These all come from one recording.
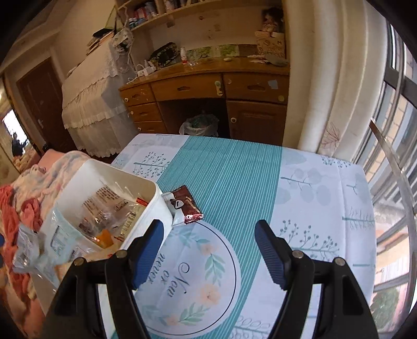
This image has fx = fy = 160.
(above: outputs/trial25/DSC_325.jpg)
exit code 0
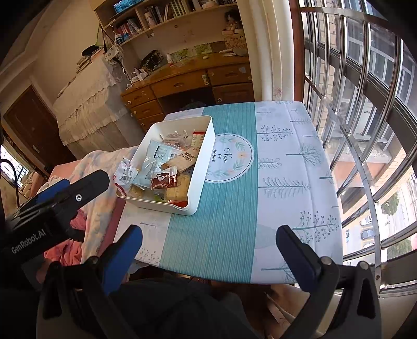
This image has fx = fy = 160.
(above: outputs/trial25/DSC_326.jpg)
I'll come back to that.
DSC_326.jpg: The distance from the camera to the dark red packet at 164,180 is 39.6 centimeters.
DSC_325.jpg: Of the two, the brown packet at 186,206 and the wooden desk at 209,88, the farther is the wooden desk.
